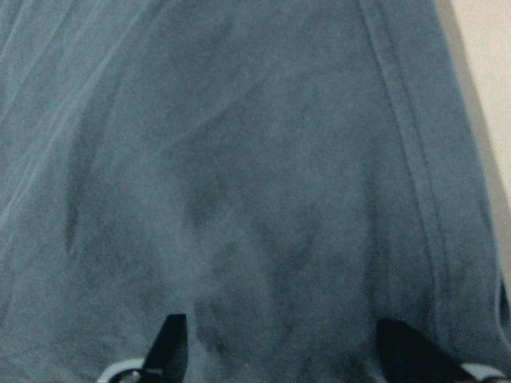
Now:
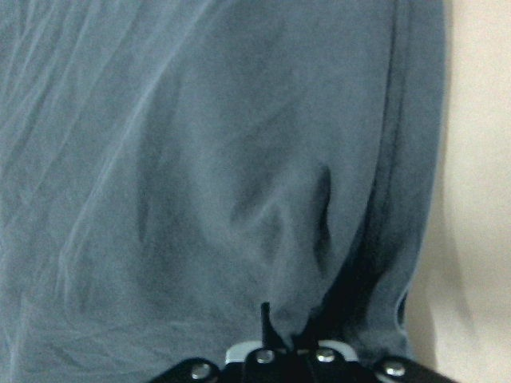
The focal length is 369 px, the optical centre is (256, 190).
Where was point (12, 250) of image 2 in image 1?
out of view
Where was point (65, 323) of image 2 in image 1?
out of view
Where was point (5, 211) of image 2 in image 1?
out of view
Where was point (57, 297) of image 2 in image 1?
out of view
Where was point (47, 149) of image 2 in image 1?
out of view
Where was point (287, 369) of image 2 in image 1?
out of view
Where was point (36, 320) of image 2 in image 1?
out of view
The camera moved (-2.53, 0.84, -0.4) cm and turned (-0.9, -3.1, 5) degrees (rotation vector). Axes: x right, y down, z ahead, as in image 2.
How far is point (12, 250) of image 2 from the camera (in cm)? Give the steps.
In image 1: out of view, so can't triangulate
Estimated depth ≈ 23.5 cm
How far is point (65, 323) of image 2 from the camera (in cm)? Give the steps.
In image 1: out of view, so can't triangulate
Estimated depth ≈ 21.6 cm
